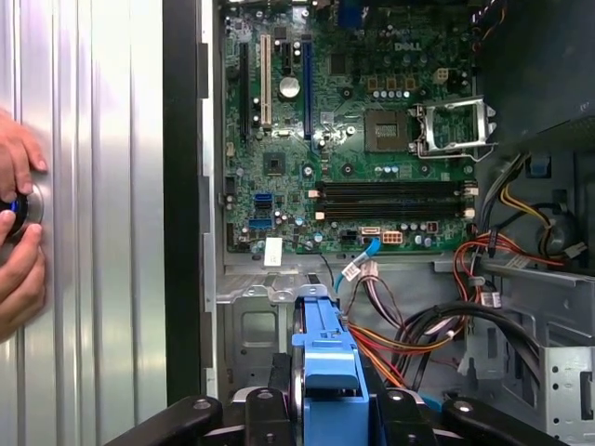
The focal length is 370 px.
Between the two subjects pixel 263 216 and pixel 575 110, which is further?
pixel 263 216

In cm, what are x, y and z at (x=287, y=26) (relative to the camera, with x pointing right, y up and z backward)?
(-1.0, 19.8, -35.9)

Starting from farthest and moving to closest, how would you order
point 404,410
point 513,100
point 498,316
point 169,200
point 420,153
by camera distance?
point 420,153, point 513,100, point 498,316, point 169,200, point 404,410

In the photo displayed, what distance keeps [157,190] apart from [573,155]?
1.384 feet

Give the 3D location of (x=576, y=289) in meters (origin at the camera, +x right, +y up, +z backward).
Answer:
(0.177, -0.039, -0.230)

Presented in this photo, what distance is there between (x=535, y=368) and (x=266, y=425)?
23.6 centimetres

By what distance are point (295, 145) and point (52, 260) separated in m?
0.273

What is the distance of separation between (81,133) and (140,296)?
0.585ft

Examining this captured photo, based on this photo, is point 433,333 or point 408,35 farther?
point 408,35

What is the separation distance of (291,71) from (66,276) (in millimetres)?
307

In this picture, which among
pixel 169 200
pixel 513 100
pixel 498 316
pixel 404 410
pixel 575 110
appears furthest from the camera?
pixel 513 100

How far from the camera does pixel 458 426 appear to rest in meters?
0.101

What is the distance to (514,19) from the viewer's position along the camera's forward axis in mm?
301

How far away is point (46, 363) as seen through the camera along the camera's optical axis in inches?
14.63

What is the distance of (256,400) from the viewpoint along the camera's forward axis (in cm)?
10.4

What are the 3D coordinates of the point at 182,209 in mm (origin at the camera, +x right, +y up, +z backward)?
(-62, 10, -200)

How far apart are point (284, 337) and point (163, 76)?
0.253 m

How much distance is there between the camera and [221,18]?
356 millimetres

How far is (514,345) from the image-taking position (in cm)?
26.7

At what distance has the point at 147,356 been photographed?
1.225ft

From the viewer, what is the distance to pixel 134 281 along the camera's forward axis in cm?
37.4

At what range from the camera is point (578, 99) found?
0.236m

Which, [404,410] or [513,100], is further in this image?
[513,100]
